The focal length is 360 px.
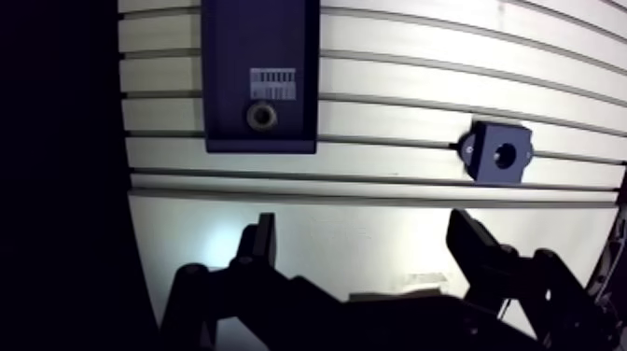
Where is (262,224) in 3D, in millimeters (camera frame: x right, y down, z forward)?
(-16, 19, 152)

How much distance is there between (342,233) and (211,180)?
0.18m

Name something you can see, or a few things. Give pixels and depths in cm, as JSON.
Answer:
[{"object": "bench", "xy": [392, 85], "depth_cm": 39.6}, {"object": "label", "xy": [274, 83], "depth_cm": 39.0}, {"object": "housing", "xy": [497, 153], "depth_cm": 42.4}, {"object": "dark tray", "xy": [225, 56], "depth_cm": 37.7}, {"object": "bearing", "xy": [259, 117], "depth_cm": 40.0}]

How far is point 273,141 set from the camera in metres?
0.40

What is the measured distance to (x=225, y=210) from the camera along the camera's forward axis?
1.454 ft

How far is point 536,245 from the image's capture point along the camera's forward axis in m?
0.47

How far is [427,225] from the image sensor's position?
1.494 feet

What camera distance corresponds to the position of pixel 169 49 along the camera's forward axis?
37.9 centimetres

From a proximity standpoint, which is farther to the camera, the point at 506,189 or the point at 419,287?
the point at 419,287

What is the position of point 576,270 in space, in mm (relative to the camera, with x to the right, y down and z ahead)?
(503, 166, 493)

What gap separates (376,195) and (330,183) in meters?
0.06

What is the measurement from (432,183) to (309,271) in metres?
0.20

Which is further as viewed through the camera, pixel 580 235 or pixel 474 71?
pixel 580 235

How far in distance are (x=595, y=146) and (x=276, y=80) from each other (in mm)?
495

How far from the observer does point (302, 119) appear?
15.95 inches

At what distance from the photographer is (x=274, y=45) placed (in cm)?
37.3

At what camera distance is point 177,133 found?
42.5cm

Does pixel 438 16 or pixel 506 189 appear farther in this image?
pixel 506 189
